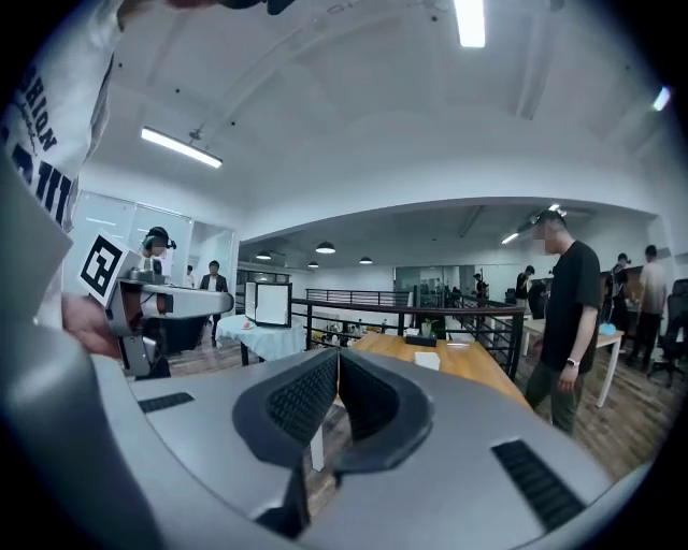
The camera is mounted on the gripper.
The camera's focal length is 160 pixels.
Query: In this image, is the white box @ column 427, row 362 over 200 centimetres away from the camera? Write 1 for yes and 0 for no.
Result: 0
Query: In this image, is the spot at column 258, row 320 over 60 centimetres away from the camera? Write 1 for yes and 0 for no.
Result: 1
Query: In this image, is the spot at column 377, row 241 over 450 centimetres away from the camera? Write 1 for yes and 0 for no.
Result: 1
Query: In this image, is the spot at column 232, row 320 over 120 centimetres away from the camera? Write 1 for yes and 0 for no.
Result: 1
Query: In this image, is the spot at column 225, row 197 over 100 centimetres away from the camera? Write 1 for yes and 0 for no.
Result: 1
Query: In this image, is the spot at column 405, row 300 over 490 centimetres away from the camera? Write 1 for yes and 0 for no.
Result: 1
